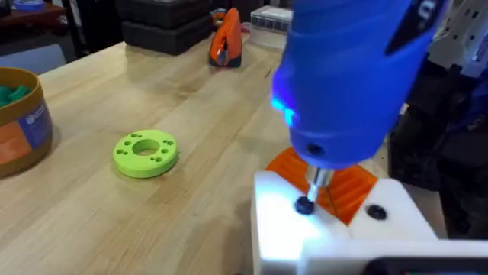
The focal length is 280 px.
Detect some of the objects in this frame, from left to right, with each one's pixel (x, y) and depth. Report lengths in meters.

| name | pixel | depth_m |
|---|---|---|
| brown plastic tub | [26, 130] | 0.345 |
| green round disc | [144, 153] | 0.411 |
| black plastic case | [177, 41] | 0.700 |
| orange handheld tool | [226, 46] | 0.647 |
| blue electric screwdriver | [343, 78] | 0.079 |
| white plastic part | [463, 41] | 0.323 |

